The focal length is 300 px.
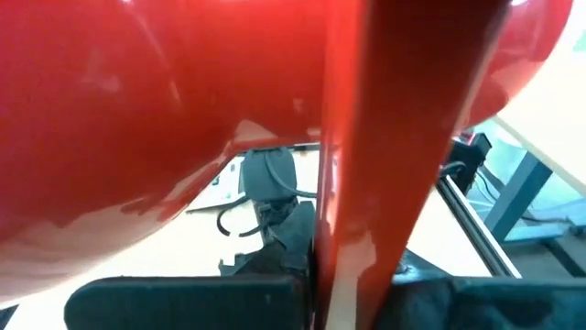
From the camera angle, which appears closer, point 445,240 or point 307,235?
point 307,235

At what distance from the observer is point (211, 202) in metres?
0.49

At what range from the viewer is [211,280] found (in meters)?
0.03

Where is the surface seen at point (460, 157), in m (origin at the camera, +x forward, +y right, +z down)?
(0.586, 0.326, -0.019)

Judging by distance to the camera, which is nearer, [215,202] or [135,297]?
[135,297]

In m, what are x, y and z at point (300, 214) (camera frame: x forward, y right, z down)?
(0.093, 0.001, 0.015)

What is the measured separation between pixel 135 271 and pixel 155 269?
2.9 cm

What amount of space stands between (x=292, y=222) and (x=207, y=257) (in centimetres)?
38.8

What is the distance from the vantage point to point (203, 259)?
43.1cm

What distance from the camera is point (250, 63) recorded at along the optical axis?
0.07 meters

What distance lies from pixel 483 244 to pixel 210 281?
517 mm

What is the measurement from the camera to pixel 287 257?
6.6 cm

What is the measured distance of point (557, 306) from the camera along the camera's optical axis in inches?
1.33

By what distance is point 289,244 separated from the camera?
0.236 ft

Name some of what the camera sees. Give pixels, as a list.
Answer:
- red bar (366, 184)

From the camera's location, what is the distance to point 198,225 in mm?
470

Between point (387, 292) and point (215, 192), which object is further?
point (215, 192)
